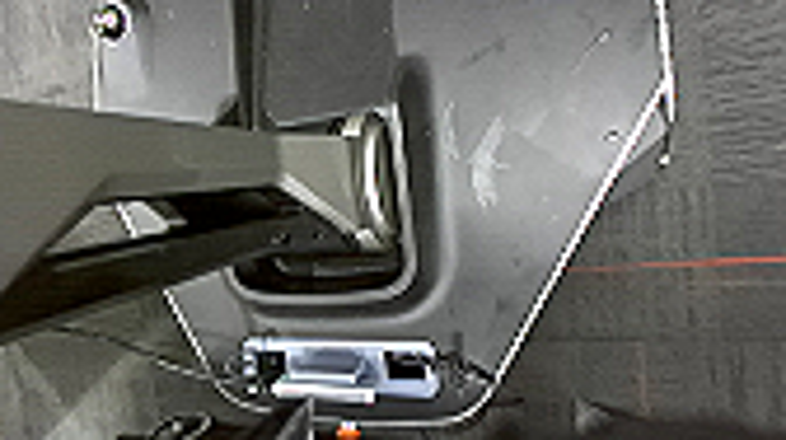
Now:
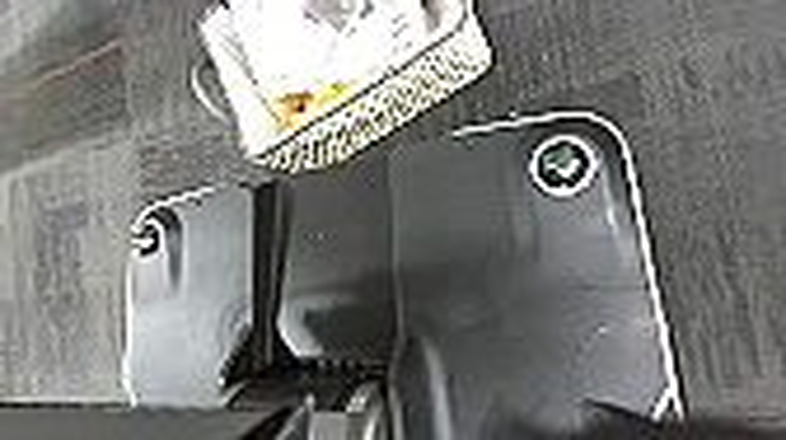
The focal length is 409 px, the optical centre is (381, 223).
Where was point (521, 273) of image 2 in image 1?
out of view
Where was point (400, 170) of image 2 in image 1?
out of view
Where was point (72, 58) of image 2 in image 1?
out of view
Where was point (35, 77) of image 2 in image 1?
out of view
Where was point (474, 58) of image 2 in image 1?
out of view
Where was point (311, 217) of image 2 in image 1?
out of view
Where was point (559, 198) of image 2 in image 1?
out of view
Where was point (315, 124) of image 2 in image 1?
out of view
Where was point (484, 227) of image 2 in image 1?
out of view
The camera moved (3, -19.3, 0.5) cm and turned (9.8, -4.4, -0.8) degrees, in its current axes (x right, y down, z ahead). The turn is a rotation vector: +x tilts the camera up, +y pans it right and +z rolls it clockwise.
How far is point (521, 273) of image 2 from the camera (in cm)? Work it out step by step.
Match in image 1: out of view, so can't triangulate
Depth by eye ≈ 38.2 cm
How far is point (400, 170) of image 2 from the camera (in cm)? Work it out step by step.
Match in image 1: out of view, so can't triangulate
Depth by eye ≈ 44.9 cm
